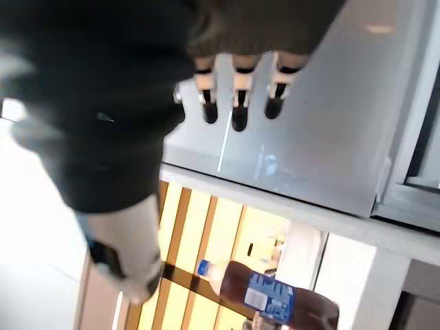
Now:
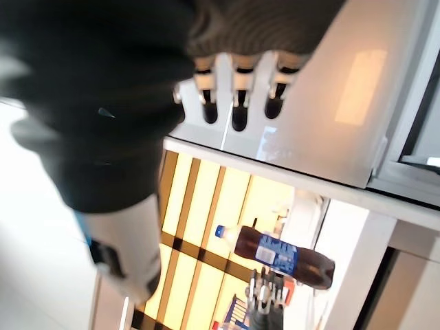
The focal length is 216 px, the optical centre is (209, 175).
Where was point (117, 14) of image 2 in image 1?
on the gripper
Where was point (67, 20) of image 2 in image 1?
on the gripper
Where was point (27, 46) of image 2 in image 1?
on the gripper
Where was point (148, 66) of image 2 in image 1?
on the gripper
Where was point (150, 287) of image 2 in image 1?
on the gripper
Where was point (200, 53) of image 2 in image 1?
on the gripper
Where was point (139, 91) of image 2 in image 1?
on the gripper
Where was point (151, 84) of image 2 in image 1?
on the gripper
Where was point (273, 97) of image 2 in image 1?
on the gripper
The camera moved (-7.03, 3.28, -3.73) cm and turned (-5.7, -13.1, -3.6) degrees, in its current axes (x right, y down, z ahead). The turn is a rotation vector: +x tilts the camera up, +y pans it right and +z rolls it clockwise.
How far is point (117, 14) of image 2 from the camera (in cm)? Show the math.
Match in image 1: it moves with the camera, so can't triangulate
Depth by eye ≈ 4.5 cm
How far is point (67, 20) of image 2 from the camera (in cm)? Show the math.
Match in image 1: it moves with the camera, so can't triangulate
Depth by eye ≈ 4.4 cm
